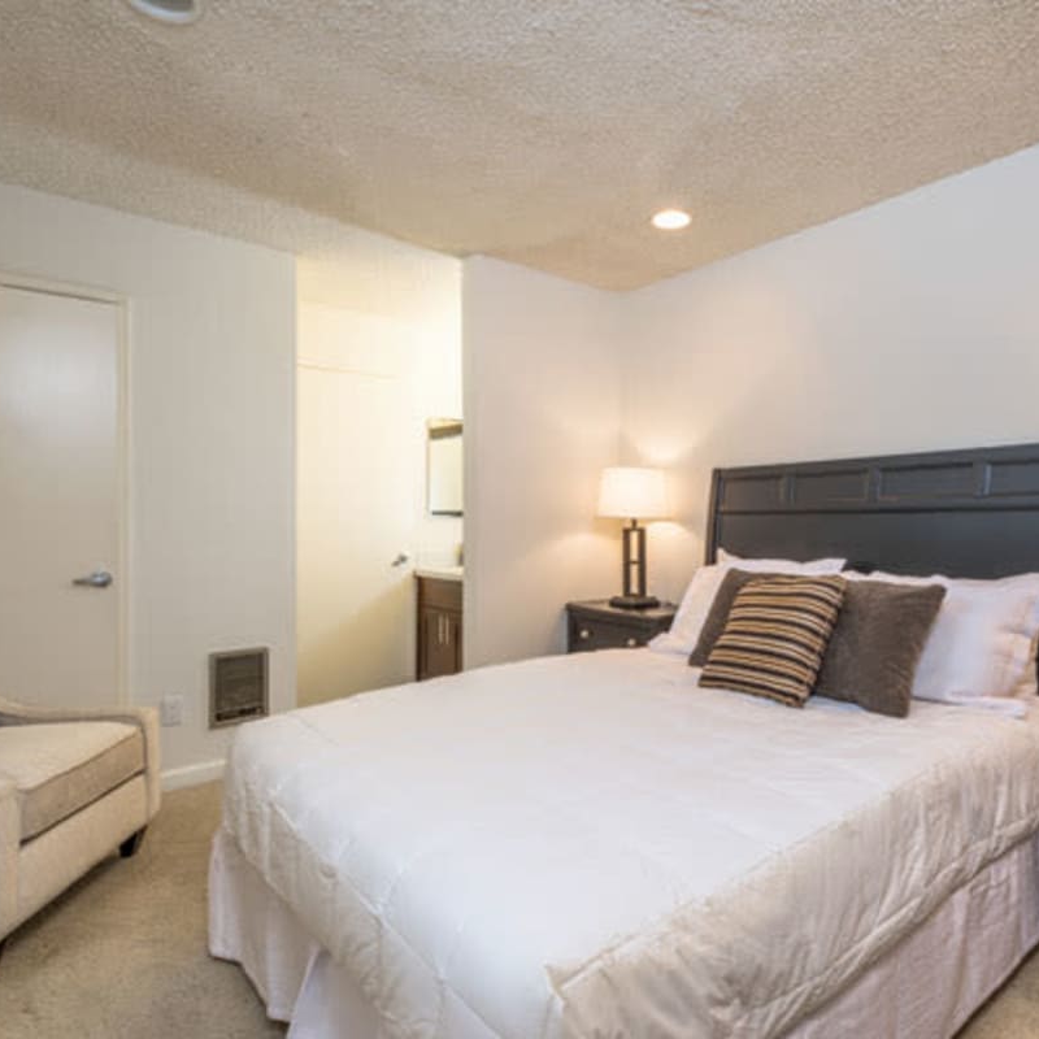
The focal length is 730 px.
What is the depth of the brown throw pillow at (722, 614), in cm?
261.9
